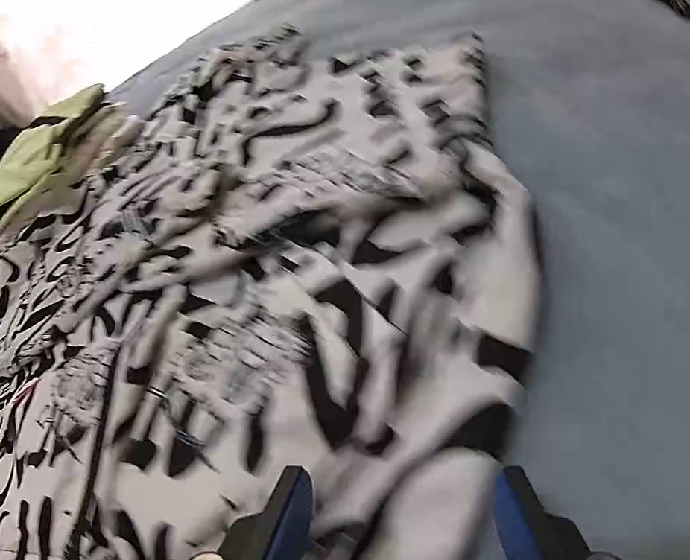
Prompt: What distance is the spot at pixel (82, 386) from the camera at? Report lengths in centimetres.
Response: 27.7 cm.

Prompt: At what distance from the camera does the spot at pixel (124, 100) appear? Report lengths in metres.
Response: 0.962 m.

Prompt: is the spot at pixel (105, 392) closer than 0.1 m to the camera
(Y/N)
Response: N.

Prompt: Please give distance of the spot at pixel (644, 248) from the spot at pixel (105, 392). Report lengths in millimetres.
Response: 321 mm.

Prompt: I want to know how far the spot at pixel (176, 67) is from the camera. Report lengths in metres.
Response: 0.907 m.

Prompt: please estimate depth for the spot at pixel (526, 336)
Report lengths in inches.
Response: 6.2 in.

